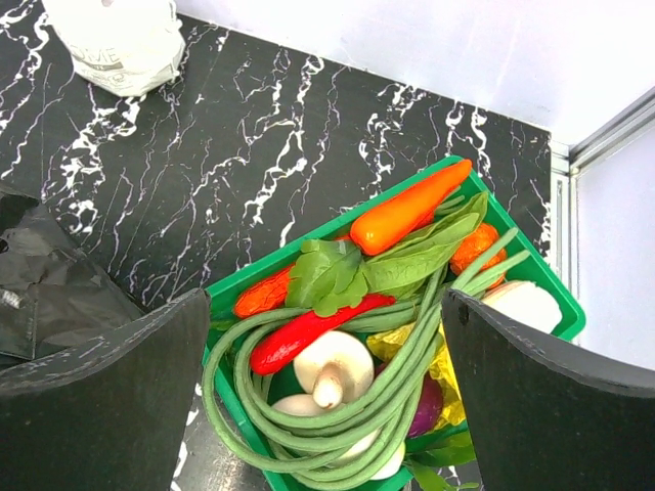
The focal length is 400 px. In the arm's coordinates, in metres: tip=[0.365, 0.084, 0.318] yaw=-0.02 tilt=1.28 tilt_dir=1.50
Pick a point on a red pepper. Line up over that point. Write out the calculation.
Red pepper: pixel (278, 350)
Spot straight below the gripper: (285, 378)
Gap right in the image ≈ -0.009 m
Gap up in the image ≈ 0.021 m
Image right, in the arm's axes = (cos(yaw), sin(yaw)) = (cos(-0.02), sin(-0.02)) = (1.000, -0.020)
Image up, in the arm's axes = (-sin(yaw), cos(yaw)) = (0.020, 1.000)
Move = gap right · image right + gap up · image up = -0.009 · (1.000, -0.020) + 0.021 · (0.020, 1.000) = (-0.009, 0.021) m
Goal = tip + move = (0.365, 0.084) + (-0.009, 0.021) = (0.356, 0.105) m
Length of the move = √((-0.009)² + 0.021²) = 0.023 m
Lined up before the move (within 0.02 m)? 0.023 ≥ 0.02, so no
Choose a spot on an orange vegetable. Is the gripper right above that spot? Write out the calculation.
Orange vegetable: pixel (385, 224)
Spot straight below the gripper: (285, 378)
Gap right in the image ≈ 0.093 m
Gap up in the image ≈ 0.148 m
Image right, in the arm's axes = (cos(yaw), sin(yaw)) = (cos(-0.02), sin(-0.02)) = (1.000, -0.020)
Image up, in the arm's axes = (-sin(yaw), cos(yaw)) = (0.020, 1.000)
Move = gap right · image right + gap up · image up = 0.093 · (1.000, -0.020) + 0.148 · (0.020, 1.000) = (0.096, 0.146) m
Goal = tip + move = (0.365, 0.084) + (0.096, 0.146) = (0.461, 0.230) m
Length of the move = √(0.096² + 0.146²) = 0.175 m
Lined up (within 0.02 m)? 0.175 ≥ 0.02, so no
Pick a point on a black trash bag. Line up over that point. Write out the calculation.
Black trash bag: pixel (59, 301)
Spot straight below the gripper: (285, 378)
Gap right in the image ≈ -0.111 m
Gap up in the image ≈ 0.007 m
Image right, in the arm's axes = (cos(yaw), sin(yaw)) = (cos(-0.02), sin(-0.02)) = (1.000, -0.020)
Image up, in the arm's axes = (-sin(yaw), cos(yaw)) = (0.020, 1.000)
Move = gap right · image right + gap up · image up = -0.111 · (1.000, -0.020) + 0.007 · (0.020, 1.000) = (-0.111, 0.009) m
Goal = tip + move = (0.365, 0.084) + (-0.111, 0.009) = (0.254, 0.093) m
Length of the move = √((-0.111)² + 0.009²) = 0.111 m
Lined up before the move (within 0.02 m)? 0.111 ≥ 0.02, so no
